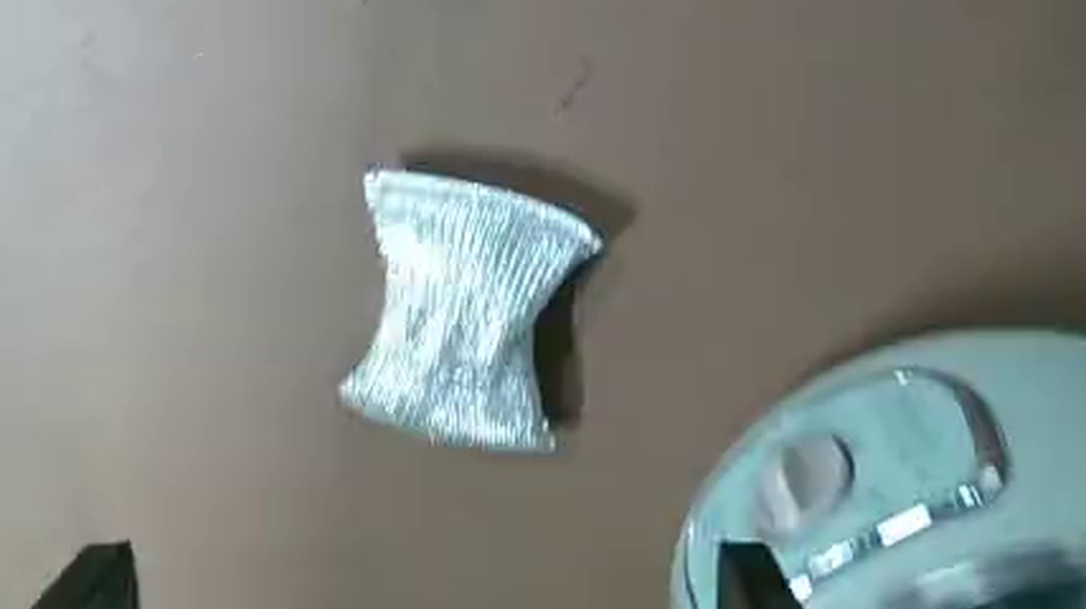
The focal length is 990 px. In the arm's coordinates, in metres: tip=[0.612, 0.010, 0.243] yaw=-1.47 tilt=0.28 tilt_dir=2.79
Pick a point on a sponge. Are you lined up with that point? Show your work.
Sponge: at (468, 303)
Where the gripper would land: (546, 129)
Gap right in the picture ≈ -0.029 m
Gap up in the picture ≈ -0.070 m
Picture right, in the arm's axes = (cos(yaw), sin(yaw)) = (cos(-1.47), sin(-1.47)) = (0.101, -0.995)
Picture up, in the arm's axes = (-sin(yaw), cos(yaw)) = (0.995, 0.101)
Move = gap right × picture right + gap up × picture up = -0.029 × (0.101, -0.995) + (-0.070) × (0.995, 0.101) = (-0.073, 0.022) m
Target = tip + move = (0.612, 0.010) + (-0.073, 0.022) = (0.539, 0.032) m
Length of the move = √((-0.073)² + 0.022²) = 0.076 m
Lined up (within 0.02 m)? 0.076 ≥ 0.02, so no
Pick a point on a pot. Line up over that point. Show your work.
Pot: at (1046, 534)
Where the gripper would land: (546, 129)
Gap right in the picture ≈ 0.150 m
Gap up in the picture ≈ -0.076 m
Picture right, in the arm's axes = (cos(yaw), sin(yaw)) = (cos(-1.47), sin(-1.47)) = (0.101, -0.995)
Picture up, in the arm's axes = (-sin(yaw), cos(yaw)) = (0.995, 0.101)
Move = gap right × picture right + gap up × picture up = 0.150 × (0.101, -0.995) + (-0.076) × (0.995, 0.101) = (-0.060, -0.157) m
Target = tip + move = (0.612, 0.010) + (-0.060, -0.157) = (0.552, -0.147) m
Length of the move = √((-0.060)² + (-0.157)²) = 0.168 m
Lined up before moving (within 0.02 m)? 0.168 ≥ 0.02, so no
